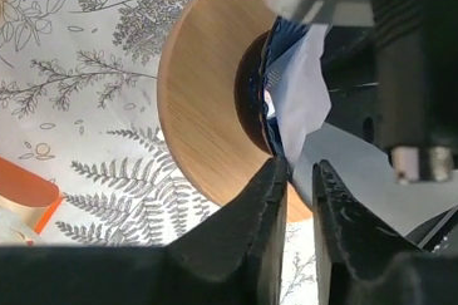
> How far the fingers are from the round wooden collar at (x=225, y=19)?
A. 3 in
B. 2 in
A. 3 in
